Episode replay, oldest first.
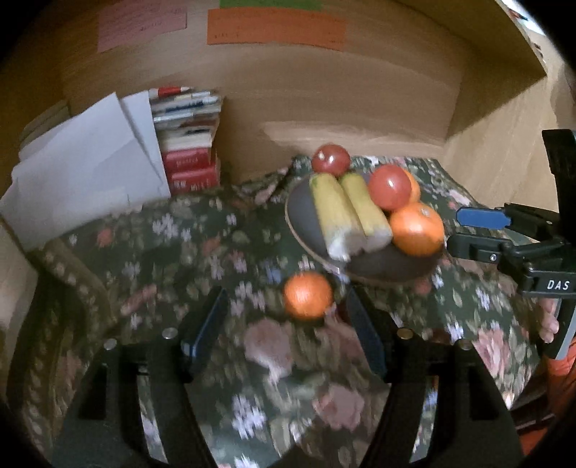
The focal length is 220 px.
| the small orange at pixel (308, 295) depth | 152 millimeters |
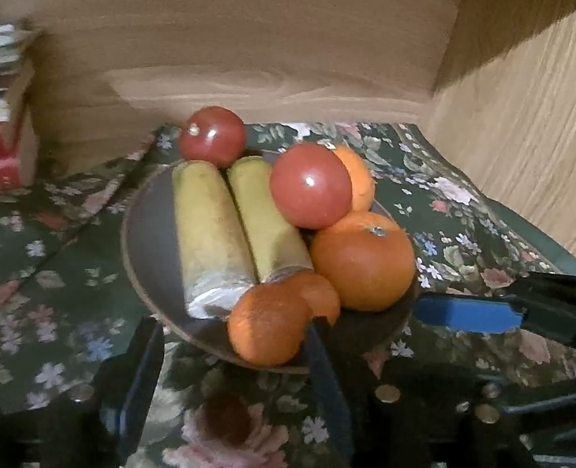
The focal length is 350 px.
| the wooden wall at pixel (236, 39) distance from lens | 307 millimeters |
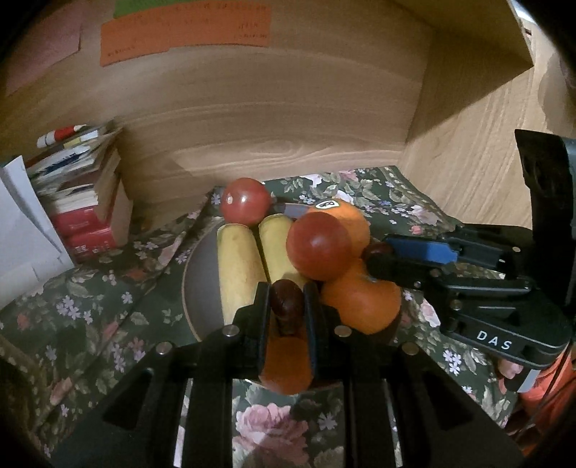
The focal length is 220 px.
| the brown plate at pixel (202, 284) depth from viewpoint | 172 millimeters |
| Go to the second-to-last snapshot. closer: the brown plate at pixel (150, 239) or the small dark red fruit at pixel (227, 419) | The small dark red fruit |
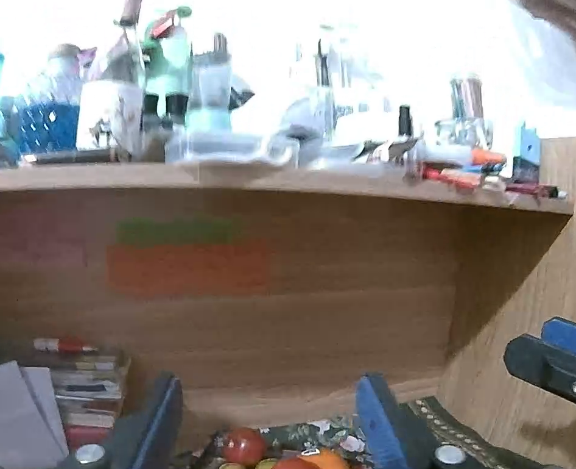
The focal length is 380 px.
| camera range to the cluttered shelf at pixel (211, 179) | 241 millimeters |
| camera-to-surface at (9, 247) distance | 379 millimeters |
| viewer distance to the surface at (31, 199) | 386 millimeters |
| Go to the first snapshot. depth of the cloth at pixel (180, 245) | 206 millimeters |
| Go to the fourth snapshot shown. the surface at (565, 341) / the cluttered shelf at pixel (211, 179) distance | 242 millimeters |
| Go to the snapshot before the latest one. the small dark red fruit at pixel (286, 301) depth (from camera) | 114 millimeters |
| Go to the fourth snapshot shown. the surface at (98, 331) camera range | 424 millimeters |
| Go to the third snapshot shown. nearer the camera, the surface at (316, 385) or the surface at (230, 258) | The surface at (316, 385) |
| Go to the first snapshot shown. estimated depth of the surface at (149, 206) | 196 millimeters |
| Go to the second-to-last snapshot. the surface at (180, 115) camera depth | 219 millimeters |
